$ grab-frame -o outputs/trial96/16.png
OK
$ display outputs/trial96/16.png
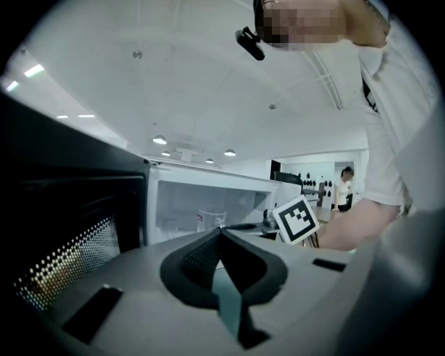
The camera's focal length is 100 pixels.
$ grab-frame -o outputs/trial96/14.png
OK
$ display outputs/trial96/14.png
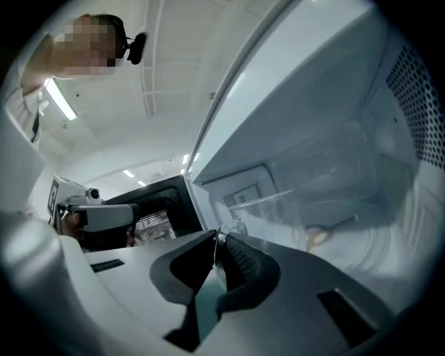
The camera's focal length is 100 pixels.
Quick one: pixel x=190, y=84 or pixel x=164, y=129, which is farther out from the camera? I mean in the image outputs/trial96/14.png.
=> It's pixel x=164, y=129.
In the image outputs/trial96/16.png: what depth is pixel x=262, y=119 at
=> Pixel x=262, y=119 sits about 3.78 m away.
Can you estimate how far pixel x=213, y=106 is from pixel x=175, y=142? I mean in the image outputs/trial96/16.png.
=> They're about 4.07 m apart.
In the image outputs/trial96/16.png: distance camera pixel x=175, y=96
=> Roughly 2.84 m from the viewpoint.
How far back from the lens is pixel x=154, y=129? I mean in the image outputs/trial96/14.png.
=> Estimated at 2.38 m.
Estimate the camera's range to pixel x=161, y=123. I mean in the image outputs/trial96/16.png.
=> Estimated at 4.22 m.
